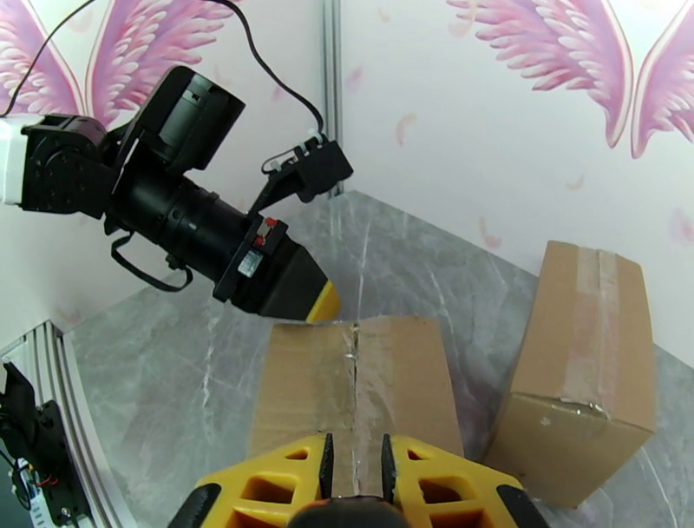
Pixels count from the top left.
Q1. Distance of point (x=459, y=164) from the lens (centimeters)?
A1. around 62.8cm

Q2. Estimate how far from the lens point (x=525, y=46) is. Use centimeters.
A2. around 43.6cm

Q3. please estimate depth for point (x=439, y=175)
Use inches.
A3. around 26.3in

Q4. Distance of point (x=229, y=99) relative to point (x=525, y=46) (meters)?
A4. around 0.464m

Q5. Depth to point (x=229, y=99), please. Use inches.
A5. around 8.5in

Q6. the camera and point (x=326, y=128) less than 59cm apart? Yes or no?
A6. no

